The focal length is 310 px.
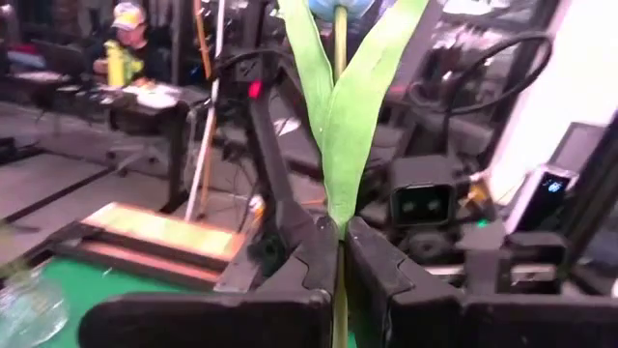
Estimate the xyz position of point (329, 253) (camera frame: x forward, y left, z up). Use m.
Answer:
(0.076, -0.004, -0.019)

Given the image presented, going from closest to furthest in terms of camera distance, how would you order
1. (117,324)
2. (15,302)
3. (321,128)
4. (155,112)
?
(117,324), (321,128), (15,302), (155,112)

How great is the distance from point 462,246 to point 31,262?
1.957ft

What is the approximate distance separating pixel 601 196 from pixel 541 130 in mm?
3066

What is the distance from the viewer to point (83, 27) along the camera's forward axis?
271.7 centimetres

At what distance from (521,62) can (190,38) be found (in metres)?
3.054

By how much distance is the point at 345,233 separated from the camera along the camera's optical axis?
9.4 cm

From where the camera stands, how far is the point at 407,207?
9.57 inches

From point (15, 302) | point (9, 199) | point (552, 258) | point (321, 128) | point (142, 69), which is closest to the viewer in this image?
point (321, 128)

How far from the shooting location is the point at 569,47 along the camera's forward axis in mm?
2578

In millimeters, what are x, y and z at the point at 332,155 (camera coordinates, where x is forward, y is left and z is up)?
(108, -7, 8)

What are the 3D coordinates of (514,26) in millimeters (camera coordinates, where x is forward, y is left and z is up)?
(2814, -1842, 1370)

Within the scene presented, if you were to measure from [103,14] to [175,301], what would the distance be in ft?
11.467

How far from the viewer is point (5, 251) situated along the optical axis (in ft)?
1.156

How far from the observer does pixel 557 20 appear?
2590 millimetres

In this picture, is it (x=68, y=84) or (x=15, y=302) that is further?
(x=68, y=84)

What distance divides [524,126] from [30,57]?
3762mm

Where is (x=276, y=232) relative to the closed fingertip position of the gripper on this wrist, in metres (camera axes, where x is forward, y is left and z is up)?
(0.318, 0.058, -0.056)

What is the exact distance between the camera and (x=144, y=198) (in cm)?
220.2

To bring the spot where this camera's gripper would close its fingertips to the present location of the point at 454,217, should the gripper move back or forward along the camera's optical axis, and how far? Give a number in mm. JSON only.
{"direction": "forward", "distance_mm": 134}

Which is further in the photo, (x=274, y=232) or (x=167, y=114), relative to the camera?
(x=167, y=114)

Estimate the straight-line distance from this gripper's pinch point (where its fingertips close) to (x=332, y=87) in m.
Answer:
0.052

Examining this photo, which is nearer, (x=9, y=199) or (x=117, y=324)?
(x=117, y=324)

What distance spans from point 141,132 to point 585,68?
11.798ft

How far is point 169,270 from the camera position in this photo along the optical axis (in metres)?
0.504

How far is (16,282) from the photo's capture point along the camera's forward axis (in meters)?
0.361

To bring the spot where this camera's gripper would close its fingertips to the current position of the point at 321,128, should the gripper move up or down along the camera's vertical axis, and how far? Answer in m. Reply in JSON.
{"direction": "up", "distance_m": 0.037}
